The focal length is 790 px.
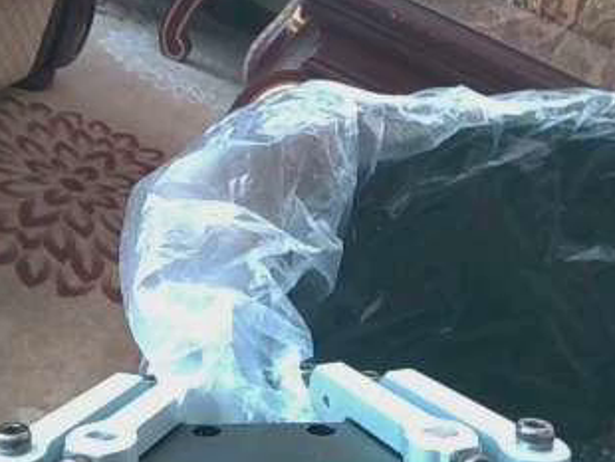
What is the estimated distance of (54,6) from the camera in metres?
1.282

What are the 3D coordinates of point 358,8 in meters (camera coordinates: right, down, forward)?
(0.037, -0.168, 0.590)

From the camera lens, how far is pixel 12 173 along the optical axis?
1.125 metres

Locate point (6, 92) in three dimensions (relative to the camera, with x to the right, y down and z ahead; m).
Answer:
(-0.542, -0.250, 1.344)

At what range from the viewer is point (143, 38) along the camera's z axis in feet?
6.659

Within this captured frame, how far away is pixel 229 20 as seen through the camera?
7.727 feet

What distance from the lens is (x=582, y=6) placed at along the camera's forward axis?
7.441 ft

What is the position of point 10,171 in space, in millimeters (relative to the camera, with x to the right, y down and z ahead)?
(-443, -88, 1121)

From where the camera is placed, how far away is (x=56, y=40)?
1.352 metres

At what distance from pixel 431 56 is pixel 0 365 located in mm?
529

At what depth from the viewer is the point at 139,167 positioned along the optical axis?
1340 millimetres

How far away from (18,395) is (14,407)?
0.071ft

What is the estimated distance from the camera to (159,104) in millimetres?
1664

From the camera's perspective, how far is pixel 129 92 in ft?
5.379
